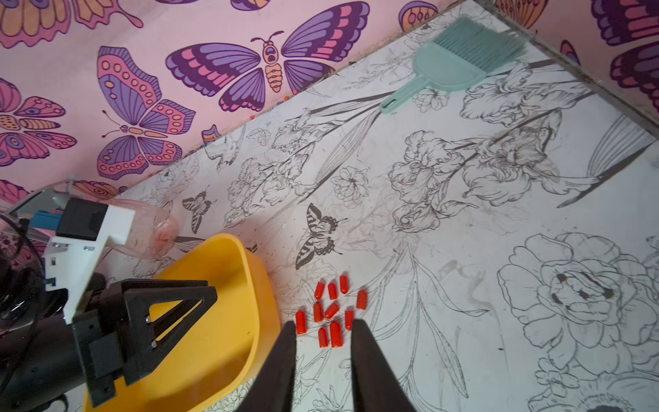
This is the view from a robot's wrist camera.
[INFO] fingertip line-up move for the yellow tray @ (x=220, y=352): 14 cm to the left and 21 cm down.
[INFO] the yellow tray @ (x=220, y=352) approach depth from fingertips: 12 cm.
